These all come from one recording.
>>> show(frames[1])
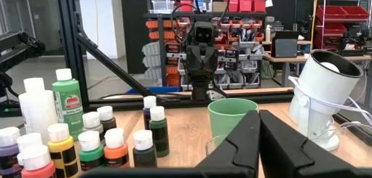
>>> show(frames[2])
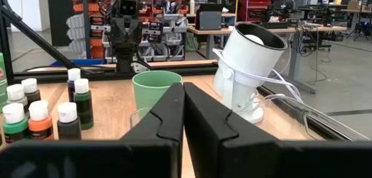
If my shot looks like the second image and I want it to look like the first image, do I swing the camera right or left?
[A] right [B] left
B
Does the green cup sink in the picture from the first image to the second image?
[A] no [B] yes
A
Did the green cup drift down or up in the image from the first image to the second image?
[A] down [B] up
B
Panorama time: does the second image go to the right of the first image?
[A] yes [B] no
A
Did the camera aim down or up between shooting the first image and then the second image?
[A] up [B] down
B
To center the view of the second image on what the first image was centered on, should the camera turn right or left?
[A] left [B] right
A
